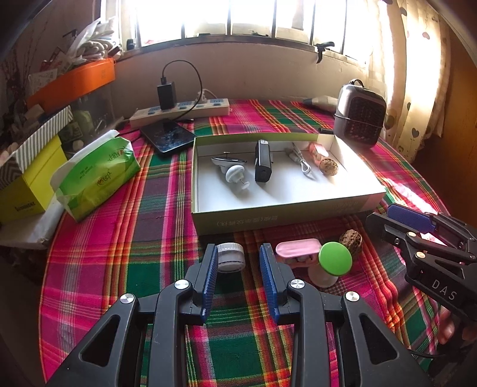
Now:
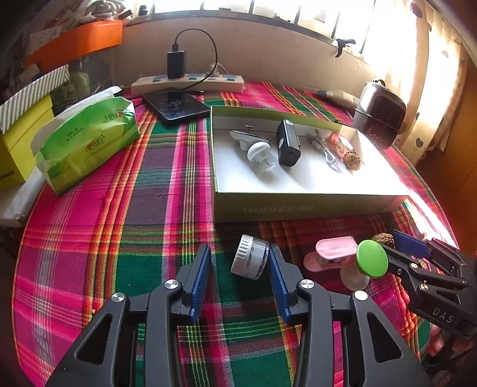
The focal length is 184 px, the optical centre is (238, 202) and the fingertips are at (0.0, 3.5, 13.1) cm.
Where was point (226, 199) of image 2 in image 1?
[201, 218]
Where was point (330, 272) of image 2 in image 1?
[299, 271]
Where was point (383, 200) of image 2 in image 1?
[357, 201]
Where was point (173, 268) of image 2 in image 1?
[168, 271]
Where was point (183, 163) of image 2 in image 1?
[175, 190]
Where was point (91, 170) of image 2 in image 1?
[103, 201]
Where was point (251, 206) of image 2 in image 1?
[222, 221]
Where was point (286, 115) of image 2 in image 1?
[262, 135]
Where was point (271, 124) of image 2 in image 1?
[249, 145]
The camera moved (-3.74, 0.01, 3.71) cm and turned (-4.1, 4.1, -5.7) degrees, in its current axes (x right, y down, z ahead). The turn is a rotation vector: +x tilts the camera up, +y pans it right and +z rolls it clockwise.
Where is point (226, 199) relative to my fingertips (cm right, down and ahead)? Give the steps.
Match in image 1: (201, 218)
Lens distortion: small
Corrected for the turn = (201, 218) rotated by (4.1, -4.1, 5.7) degrees = (186, 201)
Shift in x = 186 - 226 = -40 px
Pixels from centre = 186 - 238 = -52 px
Depth = (focal length * move right - pixels from centre * move ahead) / shift = (184 * (-3.74) - (-52) * 3.71) / (-40) = (-688.16 - (-192.92)) / (-40) = -495.24 / (-40) = 12.4 cm
Right of the camera = (x - centre x) * depth / focal length = (226 - 238) * 12.4 / 184 = -0.8 cm
Down from the camera = (y - centre y) * depth / focal length = (199 - 202) * 12.4 / 184 = -0.2 cm
From the fingertips = (right, down, depth) - fingertips = (-0.8, -0.2, 12.4) - (0.0, 3.5, 13.1) = (-0.8, -3.7, -0.7) cm
Is that point where the fingertips would close? no
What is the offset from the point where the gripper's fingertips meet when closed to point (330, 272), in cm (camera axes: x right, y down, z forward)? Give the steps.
Match in image 1: (299, 271)
Lens distortion: too large to triangulate
Estimated depth: about 13.0 cm
Right of the camera: about 7.6 cm
Down from the camera: about 5.8 cm
From the fingertips = (right, down, depth) - fingertips = (7.6, 5.8, 13.0) - (0.0, 3.5, 13.1) = (7.6, 2.3, -0.1) cm
Is that point where the fingertips would close? no
